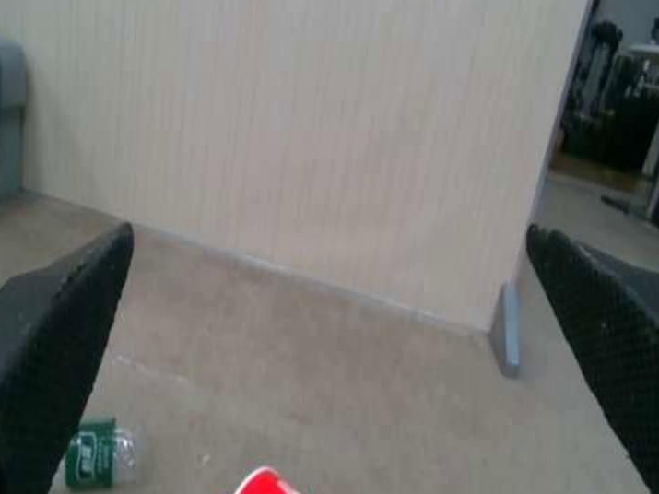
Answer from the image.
[request] Depth ordering question: the spot at pixel [476, 302] in front of the spot at pixel [557, 256] relative to the camera?
[reply] No
[request] How much distance lies between the spot at pixel [476, 302] and the spot at pixel [557, 256], point to point? (in m)
[reply] 1.084 metres
[request] Estimate the real-world distance between the spot at pixel [144, 29] and the spot at pixel [285, 308]. (in m)
[reply] 0.590 metres
[request] So which is further, the spot at pixel [370, 481] or the spot at pixel [285, 308]?
[reply] The spot at pixel [285, 308]
